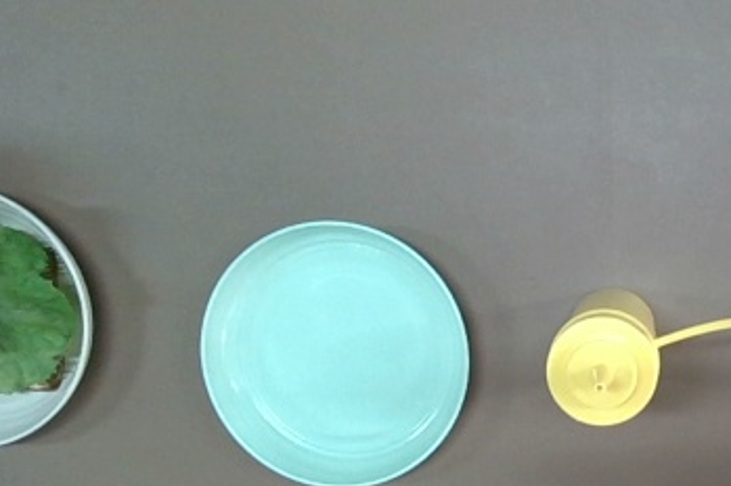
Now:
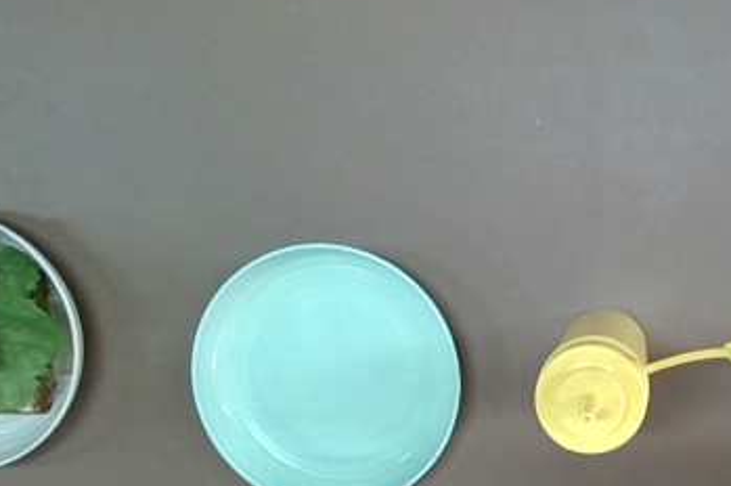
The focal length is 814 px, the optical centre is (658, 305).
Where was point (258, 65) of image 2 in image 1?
[269, 43]
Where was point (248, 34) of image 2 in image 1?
[259, 12]
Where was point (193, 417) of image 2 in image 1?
[202, 394]
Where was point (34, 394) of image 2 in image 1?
[51, 373]
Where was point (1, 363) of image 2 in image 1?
[15, 344]
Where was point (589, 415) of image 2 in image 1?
[601, 385]
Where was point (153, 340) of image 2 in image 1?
[162, 317]
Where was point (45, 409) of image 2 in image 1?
[53, 386]
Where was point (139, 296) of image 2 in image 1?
[148, 273]
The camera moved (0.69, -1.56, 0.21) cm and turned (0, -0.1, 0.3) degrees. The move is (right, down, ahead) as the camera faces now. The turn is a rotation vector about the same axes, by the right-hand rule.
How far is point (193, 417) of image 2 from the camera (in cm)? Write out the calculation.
Match in image 1: (202, 394)
Lens distortion: small
With the camera's turn undone = (202, 394) rotated by (0, 0.1, -0.3) degrees = (204, 396)
Shift in y = 396 - 417 = -21 px
Pixels from centre = 396 - 305 = 91 px
Depth = (focal length * move down - pixels from centre * move ahead) / shift = (814 * (-1.56) - 91 * 0.21) / (-21) = (-1269.84 - 19.11) / (-21) = -1288.95 / (-21) = 61.4 cm
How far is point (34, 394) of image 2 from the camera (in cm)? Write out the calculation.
Match in image 1: (51, 373)
Lens distortion: too large to triangulate
Depth: about 60.2 cm
